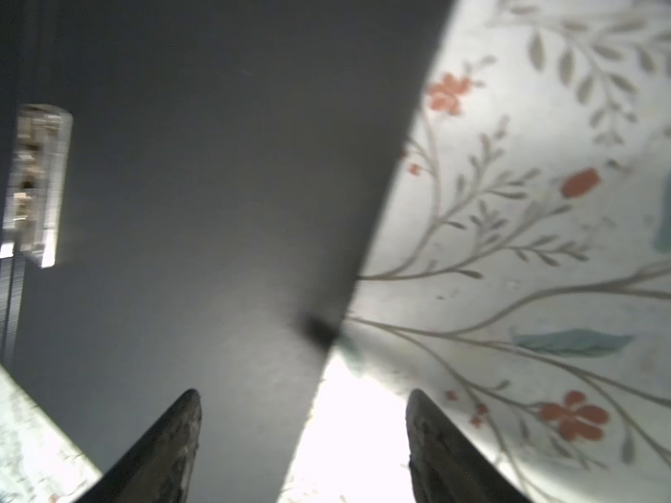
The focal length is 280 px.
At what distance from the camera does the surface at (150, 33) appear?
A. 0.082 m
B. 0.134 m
B
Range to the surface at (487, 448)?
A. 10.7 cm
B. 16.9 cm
A
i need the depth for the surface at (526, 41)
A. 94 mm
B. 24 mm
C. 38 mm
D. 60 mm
A
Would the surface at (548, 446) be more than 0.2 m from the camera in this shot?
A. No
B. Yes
A
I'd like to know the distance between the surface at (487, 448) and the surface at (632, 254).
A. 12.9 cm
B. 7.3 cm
B
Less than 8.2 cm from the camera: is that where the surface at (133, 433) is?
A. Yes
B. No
B
